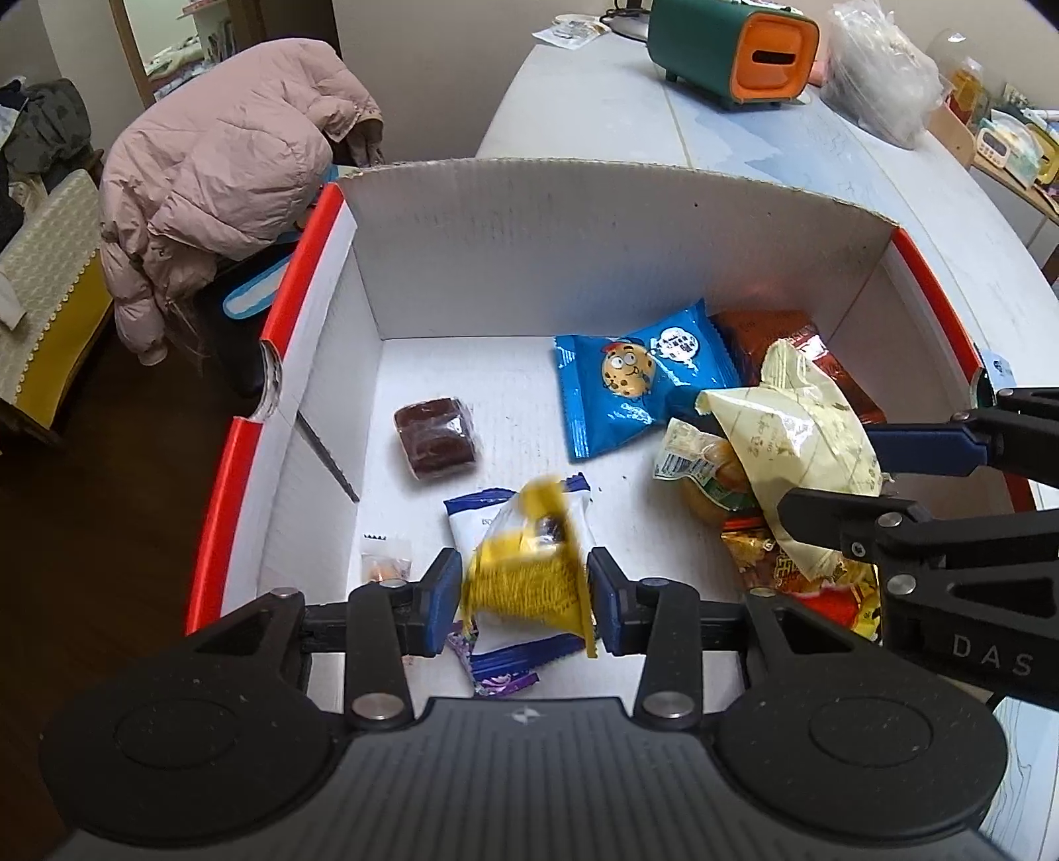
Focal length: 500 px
[request] checking depth order, the pink jacket or the white cardboard box nearer the camera? Answer in JSON.
[reply] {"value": "white cardboard box"}
[request] Width across the brown wrapped cake, please. Use centimetres. Answer in JSON.
[reply] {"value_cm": 3.1}
[request] Compute the depth of the yellow snack packet at <529, 576> in camera coordinates. Use centimetres. Answer in JSON.
[reply] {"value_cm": 13.9}
[request] How far is the blue cookie packet at <635, 384> to the pink jacket at <224, 165>? Use centimetres. Answer in JSON.
[reply] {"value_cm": 72.1}
